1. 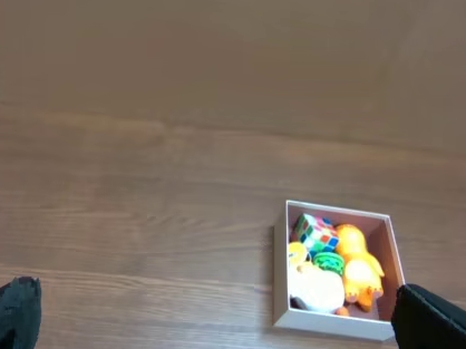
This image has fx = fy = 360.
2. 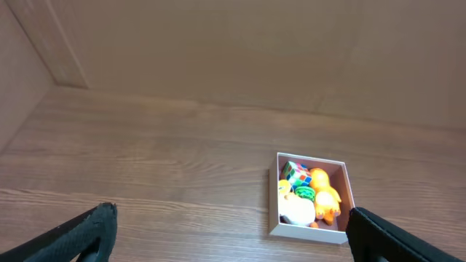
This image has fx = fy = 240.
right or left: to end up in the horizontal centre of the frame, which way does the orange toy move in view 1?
left

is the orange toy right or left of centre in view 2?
right

